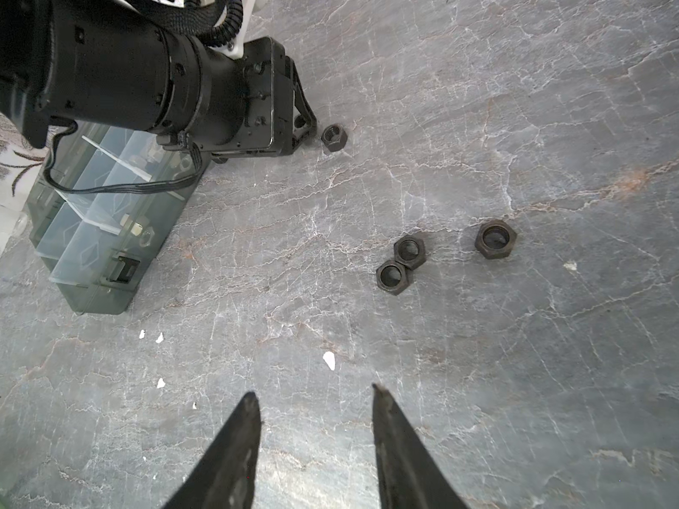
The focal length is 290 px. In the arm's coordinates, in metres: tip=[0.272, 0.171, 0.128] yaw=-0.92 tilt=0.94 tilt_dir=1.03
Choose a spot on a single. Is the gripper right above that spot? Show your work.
Single: at (495, 238)
Where the gripper would land: (392, 387)
Error right in the picture ≈ 0.078 m
Error up in the picture ≈ 0.085 m
Picture right, in the arm's axes = (cos(yaw), sin(yaw)) = (cos(-0.92), sin(-0.92)) = (0.606, -0.796)
Picture up, in the arm's axes = (-sin(yaw), cos(yaw)) = (0.796, 0.606)
Move = error right × picture right + error up × picture up = 0.078 × (0.606, -0.796) + 0.085 × (0.796, 0.606) = (0.115, -0.011) m
Target = tip + move = (0.272, 0.171) + (0.115, -0.011) = (0.387, 0.160) m
Distance to move = √(0.115² + (-0.011)²) = 0.116 m
Lined up (within 0.02 m)? 0.116 ≥ 0.02, so no
